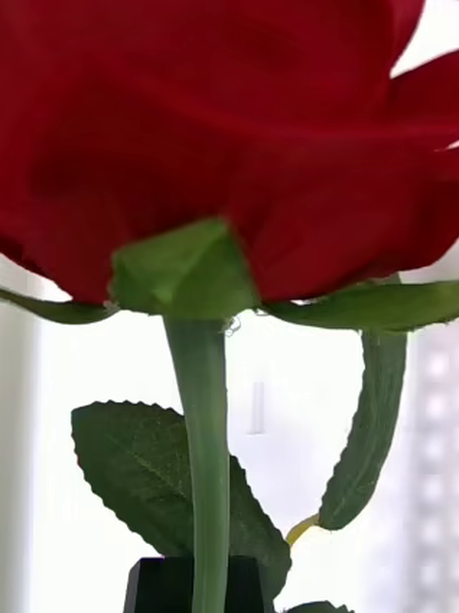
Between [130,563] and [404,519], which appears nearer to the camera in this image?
[130,563]

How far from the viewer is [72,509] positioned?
273 mm

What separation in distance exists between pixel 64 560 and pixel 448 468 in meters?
0.22

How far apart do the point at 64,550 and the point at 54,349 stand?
0.319 ft

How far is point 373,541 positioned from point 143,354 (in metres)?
0.17

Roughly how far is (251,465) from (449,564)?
137 mm

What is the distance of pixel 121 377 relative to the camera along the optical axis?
0.930 ft

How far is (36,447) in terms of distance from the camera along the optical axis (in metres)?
0.27

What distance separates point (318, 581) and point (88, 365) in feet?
0.58

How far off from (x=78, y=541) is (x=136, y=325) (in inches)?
4.30

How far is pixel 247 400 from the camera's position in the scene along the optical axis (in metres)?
0.31

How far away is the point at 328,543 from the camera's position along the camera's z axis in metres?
0.32

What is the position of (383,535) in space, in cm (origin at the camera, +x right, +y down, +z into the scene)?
(8.9, 13.3, 33.9)

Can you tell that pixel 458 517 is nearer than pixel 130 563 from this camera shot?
No

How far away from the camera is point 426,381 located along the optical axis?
35.8 centimetres

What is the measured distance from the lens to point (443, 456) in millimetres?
347

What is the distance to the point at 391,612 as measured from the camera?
0.34m

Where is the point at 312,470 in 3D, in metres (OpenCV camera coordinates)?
(0.046, 0.092, 0.323)

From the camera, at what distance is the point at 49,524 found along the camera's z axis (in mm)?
270

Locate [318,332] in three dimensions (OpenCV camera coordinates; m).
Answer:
(0.051, 0.015, 0.332)

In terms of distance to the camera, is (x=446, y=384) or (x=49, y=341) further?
(x=446, y=384)
